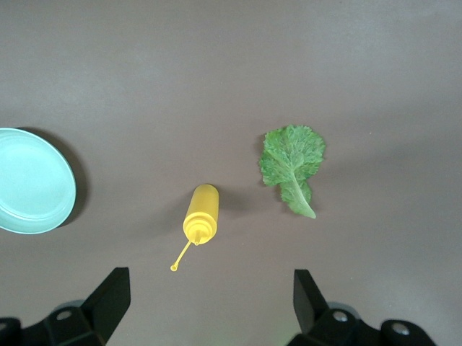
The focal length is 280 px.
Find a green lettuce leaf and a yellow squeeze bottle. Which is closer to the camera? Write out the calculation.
Green lettuce leaf: pixel (291, 158), depth ≈ 48.5 cm
Yellow squeeze bottle: pixel (199, 225), depth ≈ 38.2 cm
Depths: 38.2 < 48.5
Closer: yellow squeeze bottle
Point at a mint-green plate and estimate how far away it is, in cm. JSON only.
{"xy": [37, 182], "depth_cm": 51.1}
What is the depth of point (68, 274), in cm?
57.4
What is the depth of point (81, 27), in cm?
44.5
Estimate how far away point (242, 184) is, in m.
0.522
